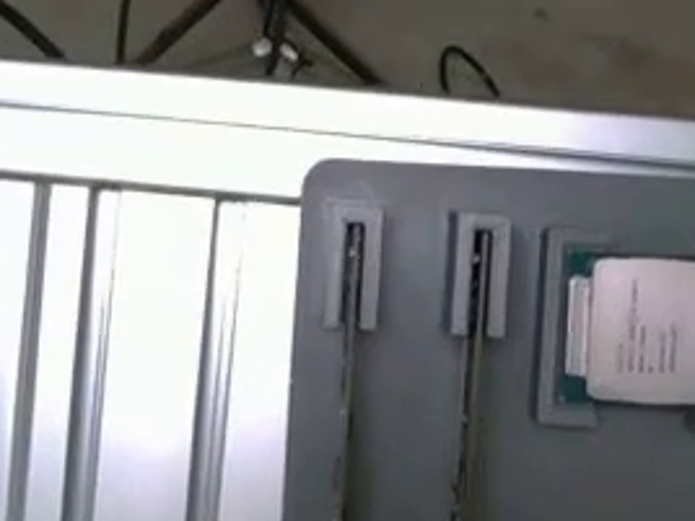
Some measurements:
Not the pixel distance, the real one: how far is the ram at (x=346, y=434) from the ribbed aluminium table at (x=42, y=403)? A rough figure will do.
10 centimetres.
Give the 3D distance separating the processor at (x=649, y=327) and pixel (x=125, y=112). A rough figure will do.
17 centimetres.
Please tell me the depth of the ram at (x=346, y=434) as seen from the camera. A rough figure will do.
29 centimetres.
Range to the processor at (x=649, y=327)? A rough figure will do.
30 centimetres.
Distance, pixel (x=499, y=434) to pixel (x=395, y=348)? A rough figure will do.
4 centimetres.
